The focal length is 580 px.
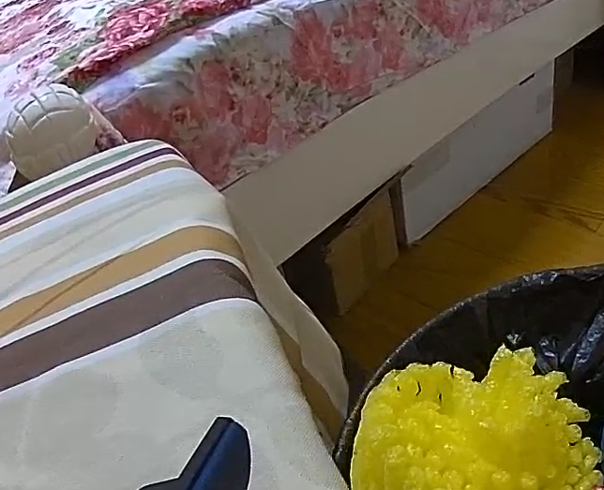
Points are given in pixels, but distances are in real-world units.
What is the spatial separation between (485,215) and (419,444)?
1198 millimetres

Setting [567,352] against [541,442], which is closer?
[541,442]

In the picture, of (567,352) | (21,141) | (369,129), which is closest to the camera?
(567,352)

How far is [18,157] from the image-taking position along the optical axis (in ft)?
1.664

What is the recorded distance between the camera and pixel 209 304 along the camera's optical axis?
23.0 centimetres

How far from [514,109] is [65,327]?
49.66 inches

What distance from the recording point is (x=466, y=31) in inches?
38.57

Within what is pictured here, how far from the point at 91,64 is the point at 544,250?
0.924 m

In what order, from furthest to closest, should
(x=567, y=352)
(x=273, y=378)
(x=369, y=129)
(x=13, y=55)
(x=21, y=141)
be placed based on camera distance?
1. (x=369, y=129)
2. (x=13, y=55)
3. (x=21, y=141)
4. (x=567, y=352)
5. (x=273, y=378)

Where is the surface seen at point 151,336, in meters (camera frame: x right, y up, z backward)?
(-0.061, -0.035, -0.222)

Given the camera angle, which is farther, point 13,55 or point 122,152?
point 13,55

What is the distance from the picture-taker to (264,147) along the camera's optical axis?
75.9 centimetres

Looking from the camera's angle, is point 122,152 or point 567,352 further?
point 122,152

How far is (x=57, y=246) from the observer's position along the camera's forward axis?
29.3cm

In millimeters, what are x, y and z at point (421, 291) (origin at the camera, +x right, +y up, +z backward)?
(230, -90, -1091)

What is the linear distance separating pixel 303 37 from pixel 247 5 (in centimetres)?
8.8

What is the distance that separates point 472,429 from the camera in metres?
0.103

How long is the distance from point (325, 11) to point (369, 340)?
57.3 cm

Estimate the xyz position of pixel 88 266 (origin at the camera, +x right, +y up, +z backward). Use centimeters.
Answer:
(-10.6, -0.9, -27.1)

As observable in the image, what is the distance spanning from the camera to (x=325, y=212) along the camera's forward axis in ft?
2.957

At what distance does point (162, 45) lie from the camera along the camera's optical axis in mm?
631

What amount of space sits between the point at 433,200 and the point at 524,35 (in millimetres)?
430

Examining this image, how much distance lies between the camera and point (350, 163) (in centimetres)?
90.0
